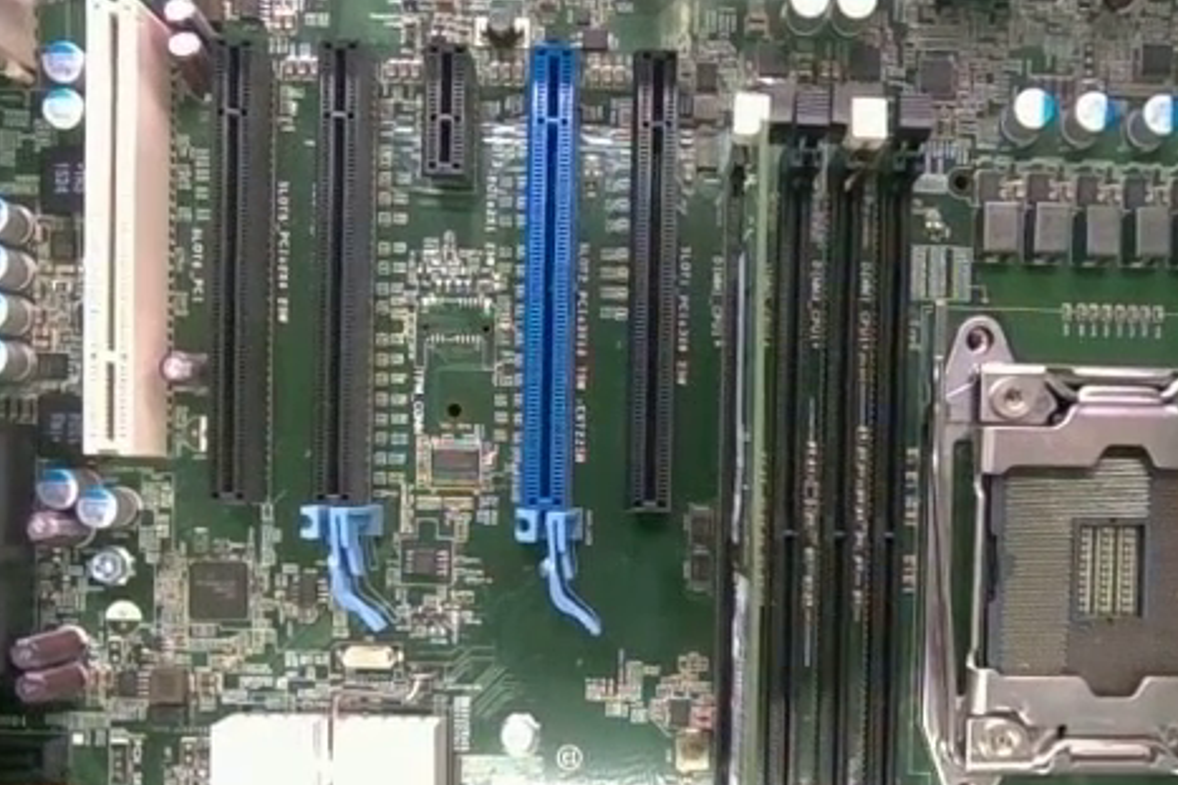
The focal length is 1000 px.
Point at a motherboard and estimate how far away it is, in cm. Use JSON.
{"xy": [604, 354], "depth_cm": 20.3}
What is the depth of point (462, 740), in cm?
20.3
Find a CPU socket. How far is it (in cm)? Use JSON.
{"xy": [1113, 581], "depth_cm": 20.5}
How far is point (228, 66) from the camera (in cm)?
18.9
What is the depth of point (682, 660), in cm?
20.4
